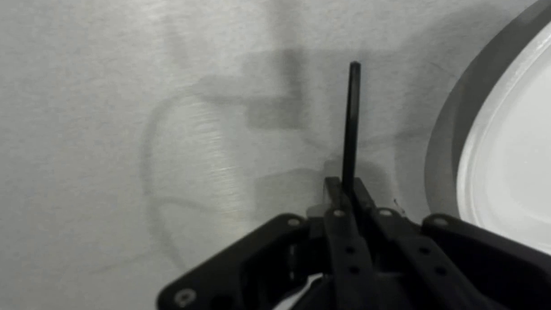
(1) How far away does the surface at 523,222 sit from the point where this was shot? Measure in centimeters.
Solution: 24.2 cm
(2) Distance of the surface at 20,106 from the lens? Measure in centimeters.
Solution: 19.3 cm
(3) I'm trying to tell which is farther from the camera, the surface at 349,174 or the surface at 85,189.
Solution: the surface at 85,189
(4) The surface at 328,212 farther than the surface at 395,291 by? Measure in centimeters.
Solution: 4.0 cm
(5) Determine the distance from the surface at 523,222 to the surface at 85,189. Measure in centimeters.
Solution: 31.2 cm
